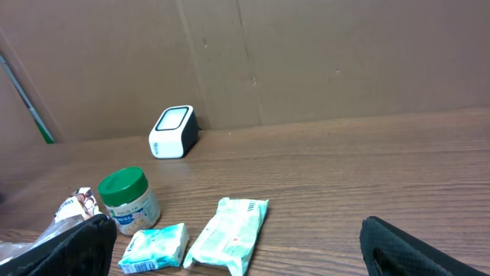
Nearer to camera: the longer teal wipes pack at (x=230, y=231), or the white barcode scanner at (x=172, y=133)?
The longer teal wipes pack
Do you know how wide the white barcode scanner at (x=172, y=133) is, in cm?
11.9 centimetres
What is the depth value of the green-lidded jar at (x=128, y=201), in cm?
34.8 centimetres
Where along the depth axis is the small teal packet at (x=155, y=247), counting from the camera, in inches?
12.0 inches
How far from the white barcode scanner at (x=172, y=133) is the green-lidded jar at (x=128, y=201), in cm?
24.0 centimetres
